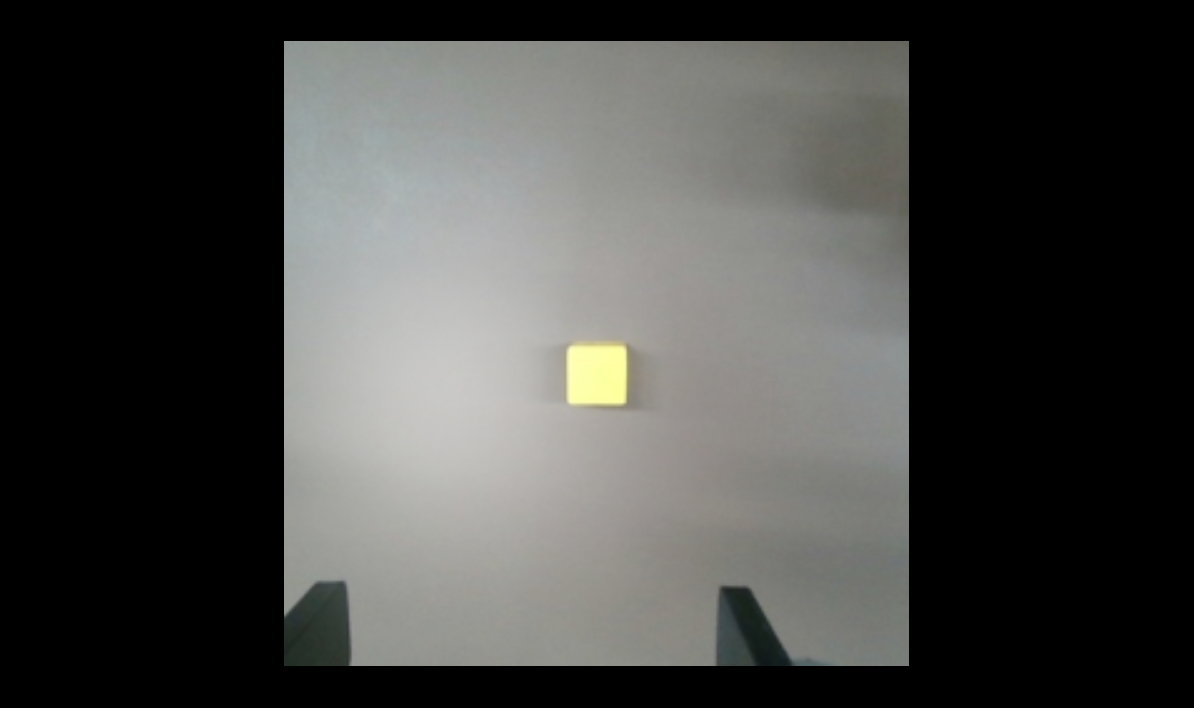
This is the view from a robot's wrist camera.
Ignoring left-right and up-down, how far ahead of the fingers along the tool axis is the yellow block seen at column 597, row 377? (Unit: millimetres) Still 373mm.
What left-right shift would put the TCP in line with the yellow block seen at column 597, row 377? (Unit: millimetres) From here, 28mm to the right.
